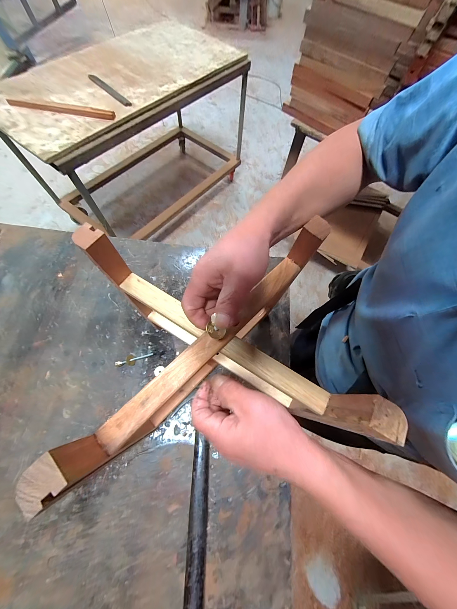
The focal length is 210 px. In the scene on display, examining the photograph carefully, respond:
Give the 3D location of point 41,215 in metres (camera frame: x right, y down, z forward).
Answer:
(-1.322, -0.634, 1.467)

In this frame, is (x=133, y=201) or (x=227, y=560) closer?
(x=227, y=560)

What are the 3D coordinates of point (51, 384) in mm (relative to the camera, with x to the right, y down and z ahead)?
(-395, 179, 463)

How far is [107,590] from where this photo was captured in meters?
0.35

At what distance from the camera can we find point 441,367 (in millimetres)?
178

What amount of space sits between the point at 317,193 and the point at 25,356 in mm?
679

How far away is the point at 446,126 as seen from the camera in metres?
0.19

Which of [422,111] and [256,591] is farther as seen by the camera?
[256,591]

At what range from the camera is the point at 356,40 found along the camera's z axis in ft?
2.10

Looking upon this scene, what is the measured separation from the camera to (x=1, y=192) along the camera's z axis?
1.51 metres

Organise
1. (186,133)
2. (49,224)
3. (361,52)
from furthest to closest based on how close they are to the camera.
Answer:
(186,133), (49,224), (361,52)

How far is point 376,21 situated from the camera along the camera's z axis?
60.3cm

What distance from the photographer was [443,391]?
0.578 ft

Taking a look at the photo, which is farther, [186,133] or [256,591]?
[186,133]

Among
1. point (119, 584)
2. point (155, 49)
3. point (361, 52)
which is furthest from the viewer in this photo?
point (155, 49)

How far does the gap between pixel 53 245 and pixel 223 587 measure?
2.836ft

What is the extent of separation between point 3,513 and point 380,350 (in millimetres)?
688

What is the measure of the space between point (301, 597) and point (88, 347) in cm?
129.5

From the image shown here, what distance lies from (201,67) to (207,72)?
0.126ft

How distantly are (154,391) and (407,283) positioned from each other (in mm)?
302

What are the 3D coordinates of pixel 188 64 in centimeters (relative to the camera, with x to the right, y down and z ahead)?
(-19.0, -114.9, 99.4)

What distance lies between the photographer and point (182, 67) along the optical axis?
3.241 feet

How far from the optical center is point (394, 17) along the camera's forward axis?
58.6cm
